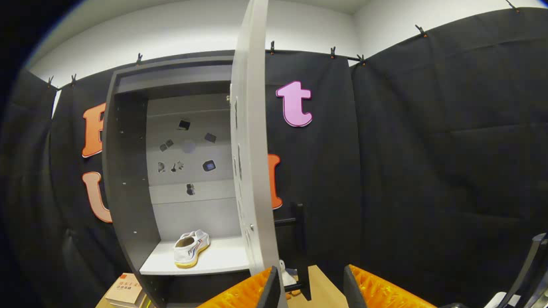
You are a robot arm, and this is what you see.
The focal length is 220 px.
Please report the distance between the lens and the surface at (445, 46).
Its depth is about 611mm.

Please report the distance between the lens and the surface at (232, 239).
Its depth is about 704mm.

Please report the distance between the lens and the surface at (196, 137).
Its depth is about 792mm.

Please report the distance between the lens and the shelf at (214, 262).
Its depth is about 524mm.

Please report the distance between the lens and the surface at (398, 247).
Its depth is about 925mm.

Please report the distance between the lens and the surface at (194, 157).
Its depth is about 780mm.

